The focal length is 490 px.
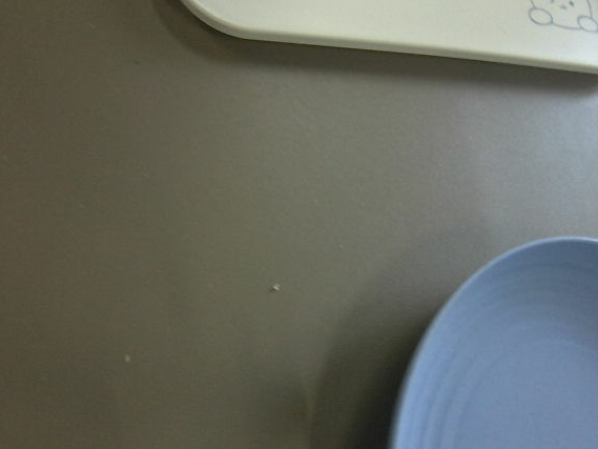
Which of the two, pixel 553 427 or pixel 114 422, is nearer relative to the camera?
pixel 114 422

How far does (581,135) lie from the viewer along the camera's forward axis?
293mm

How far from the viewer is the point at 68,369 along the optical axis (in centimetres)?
17.4

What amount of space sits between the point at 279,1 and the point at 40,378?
0.20 meters

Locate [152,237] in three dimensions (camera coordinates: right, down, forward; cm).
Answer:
(-5.8, 0.5, 19.6)

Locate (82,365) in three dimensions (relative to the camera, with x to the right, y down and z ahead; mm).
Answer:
(-78, 51, 175)

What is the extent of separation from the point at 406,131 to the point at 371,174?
0.109ft

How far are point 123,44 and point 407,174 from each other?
0.14m

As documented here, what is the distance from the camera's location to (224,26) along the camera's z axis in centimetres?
22.8

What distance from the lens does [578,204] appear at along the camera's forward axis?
10.87 inches

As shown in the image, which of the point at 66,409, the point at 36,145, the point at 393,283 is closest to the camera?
the point at 66,409

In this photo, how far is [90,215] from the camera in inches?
7.52

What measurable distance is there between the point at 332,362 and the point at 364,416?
0.086 ft

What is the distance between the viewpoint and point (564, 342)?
0.24m

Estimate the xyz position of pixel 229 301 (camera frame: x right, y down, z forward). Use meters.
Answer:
(-0.028, 0.031, 0.199)

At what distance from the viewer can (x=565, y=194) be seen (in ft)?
0.90

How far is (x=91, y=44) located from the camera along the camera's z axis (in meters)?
0.21

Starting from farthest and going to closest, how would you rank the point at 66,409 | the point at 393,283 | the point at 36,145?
the point at 393,283 → the point at 36,145 → the point at 66,409

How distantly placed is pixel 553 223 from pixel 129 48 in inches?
9.12

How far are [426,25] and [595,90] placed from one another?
4.92 inches

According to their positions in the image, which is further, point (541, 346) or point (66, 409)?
point (541, 346)

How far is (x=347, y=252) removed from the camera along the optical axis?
0.22m

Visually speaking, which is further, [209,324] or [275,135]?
[275,135]
